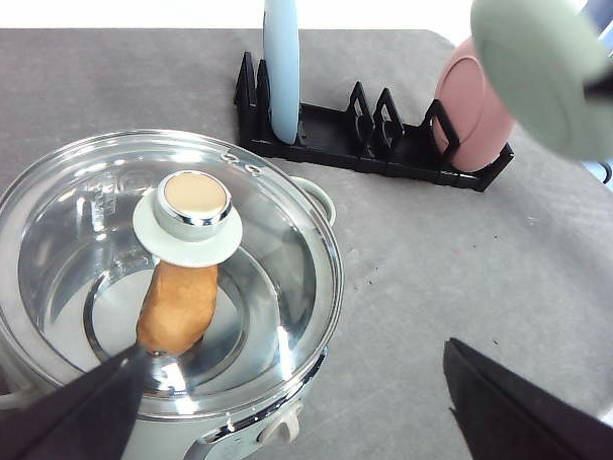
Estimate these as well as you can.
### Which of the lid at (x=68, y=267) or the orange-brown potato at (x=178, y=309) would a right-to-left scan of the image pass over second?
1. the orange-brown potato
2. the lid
2

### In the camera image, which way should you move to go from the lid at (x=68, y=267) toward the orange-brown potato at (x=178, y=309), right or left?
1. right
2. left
1

